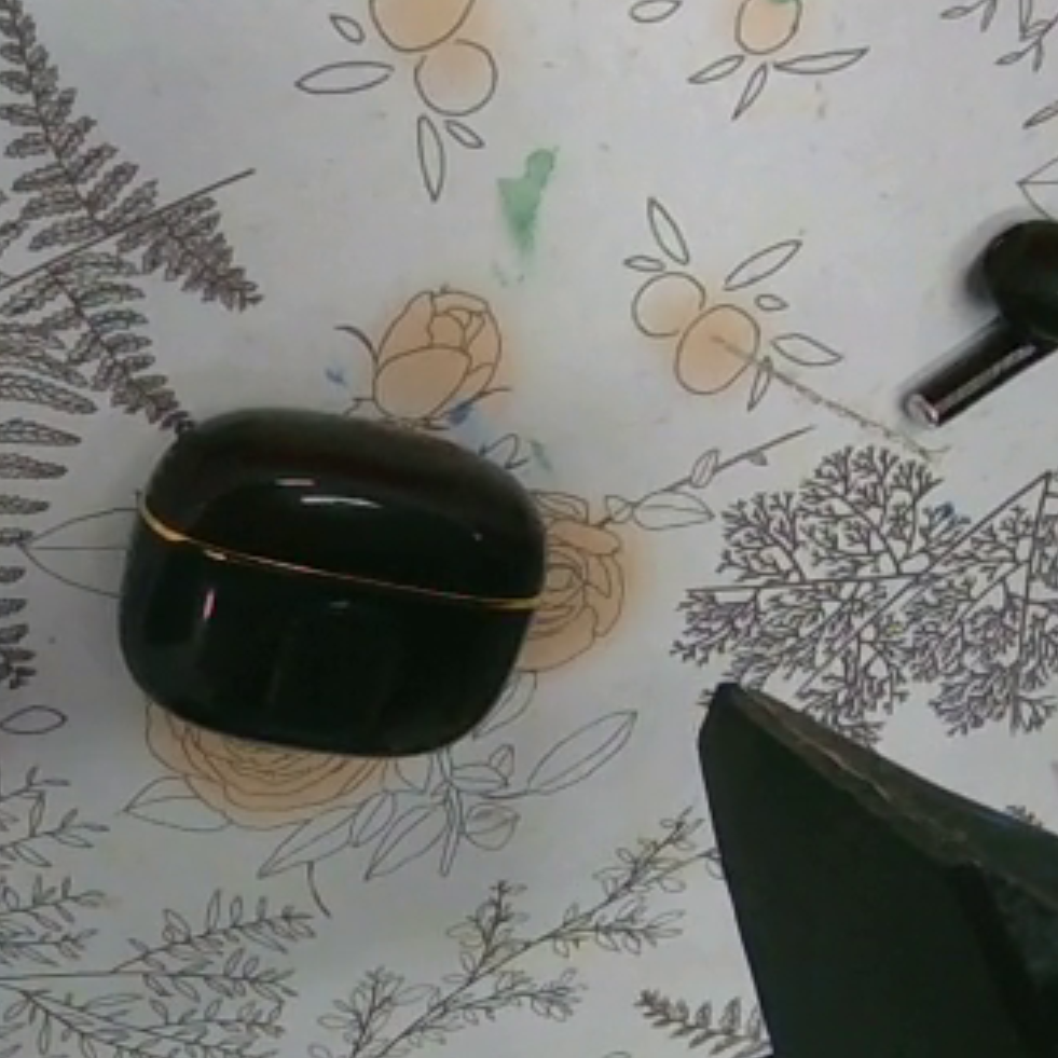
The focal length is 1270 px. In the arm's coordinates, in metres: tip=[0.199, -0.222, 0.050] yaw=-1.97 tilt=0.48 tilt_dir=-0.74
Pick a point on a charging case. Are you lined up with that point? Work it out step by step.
Charging case: at (338, 616)
Spot straight below the gripper: (321, 668)
Gap right in the picture ≈ 0.002 m
Gap up in the picture ≈ 0.006 m
Picture right, in the arm's axes = (cos(yaw), sin(yaw)) = (cos(-1.97), sin(-1.97)) = (-0.389, -0.921)
Picture up, in the arm's axes = (-sin(yaw), cos(yaw)) = (0.921, -0.389)
Move = gap right × picture right + gap up × picture up = 0.002 × (-0.389, -0.921) + 0.006 × (0.921, -0.389) = (0.005, -0.004) m
Target = tip + move = (0.199, -0.222) + (0.005, -0.004) = (0.204, -0.226) m
Length of the move = √(0.005² + (-0.004)²) = 0.006 m
Lined up (within 0.02 m)? 0.006 < 0.02, so yes
